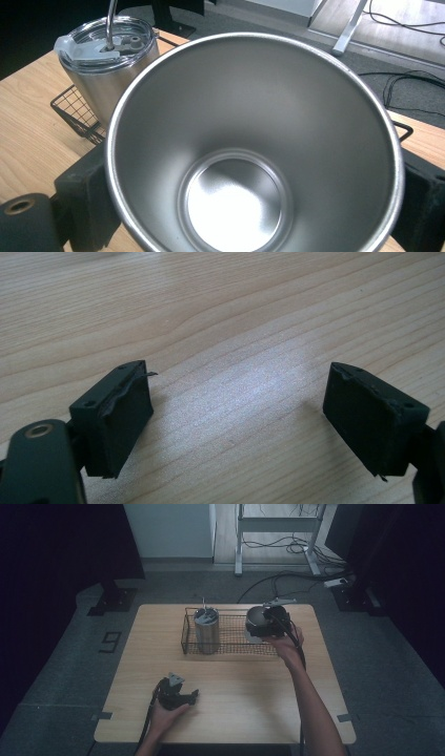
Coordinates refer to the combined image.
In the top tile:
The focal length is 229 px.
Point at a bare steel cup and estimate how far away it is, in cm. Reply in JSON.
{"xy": [252, 130], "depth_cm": 10.4}
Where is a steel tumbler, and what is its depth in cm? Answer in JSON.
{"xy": [108, 61], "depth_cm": 19.8}
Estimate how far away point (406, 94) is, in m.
1.270
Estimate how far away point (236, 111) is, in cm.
9.9
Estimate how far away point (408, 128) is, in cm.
20.4
